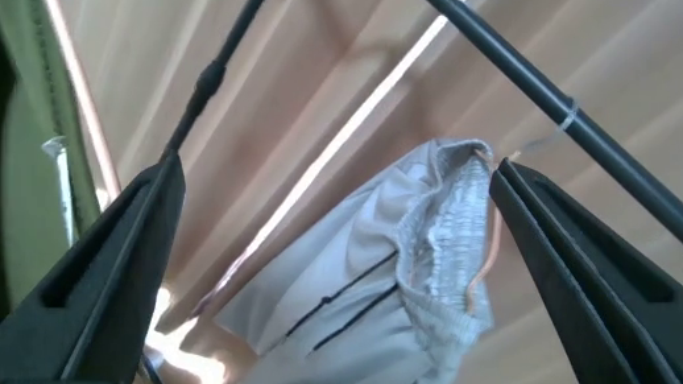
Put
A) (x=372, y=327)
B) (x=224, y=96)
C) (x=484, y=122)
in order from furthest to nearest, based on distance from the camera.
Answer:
(x=224, y=96), (x=484, y=122), (x=372, y=327)

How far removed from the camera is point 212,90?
2.716 feet

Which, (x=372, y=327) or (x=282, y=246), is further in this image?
(x=282, y=246)

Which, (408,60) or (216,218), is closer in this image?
(408,60)

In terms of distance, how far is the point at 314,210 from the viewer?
811 mm

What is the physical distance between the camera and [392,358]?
37.9cm

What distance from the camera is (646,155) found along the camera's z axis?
0.515 metres

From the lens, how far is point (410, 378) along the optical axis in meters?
0.350

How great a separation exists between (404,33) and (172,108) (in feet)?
1.818

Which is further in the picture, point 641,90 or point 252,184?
point 252,184

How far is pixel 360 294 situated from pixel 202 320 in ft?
2.506

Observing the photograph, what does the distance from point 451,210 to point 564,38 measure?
0.252 m

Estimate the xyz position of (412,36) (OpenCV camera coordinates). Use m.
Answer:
(0.098, -0.217, 0.609)

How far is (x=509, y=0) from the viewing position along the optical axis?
21.29 inches

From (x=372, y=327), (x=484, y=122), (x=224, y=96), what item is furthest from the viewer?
(x=224, y=96)

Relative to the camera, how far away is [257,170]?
83.9 centimetres

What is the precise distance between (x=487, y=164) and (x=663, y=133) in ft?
0.645

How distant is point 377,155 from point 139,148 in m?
0.628

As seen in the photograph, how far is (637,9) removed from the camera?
0.489 meters

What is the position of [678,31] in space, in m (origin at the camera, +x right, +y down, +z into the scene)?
(0.351, -0.168, 0.474)

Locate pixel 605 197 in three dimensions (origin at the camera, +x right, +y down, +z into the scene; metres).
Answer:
(0.323, 0.006, 0.550)

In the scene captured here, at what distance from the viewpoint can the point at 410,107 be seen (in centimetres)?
65.8

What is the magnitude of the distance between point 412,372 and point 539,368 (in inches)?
16.13
